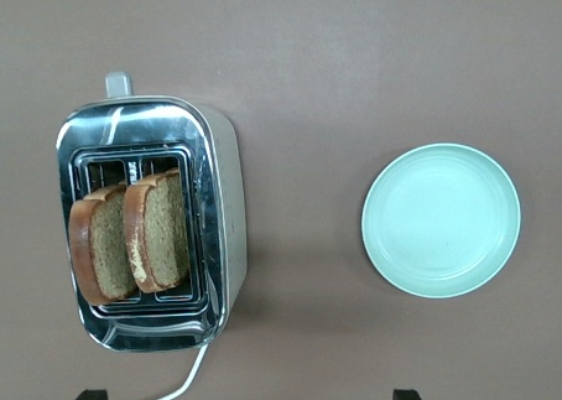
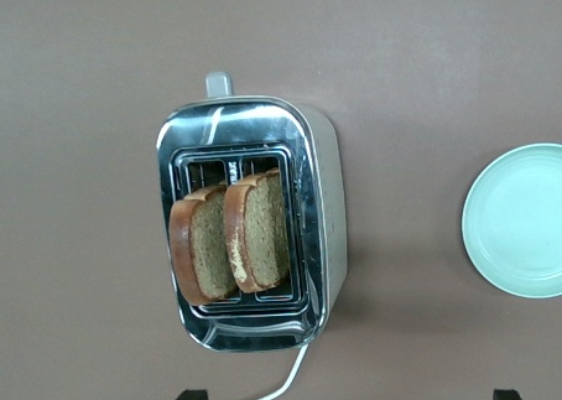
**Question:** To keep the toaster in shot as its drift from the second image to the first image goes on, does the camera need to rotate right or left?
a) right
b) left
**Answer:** b) left

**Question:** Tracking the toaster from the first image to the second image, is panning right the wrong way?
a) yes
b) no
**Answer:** b) no

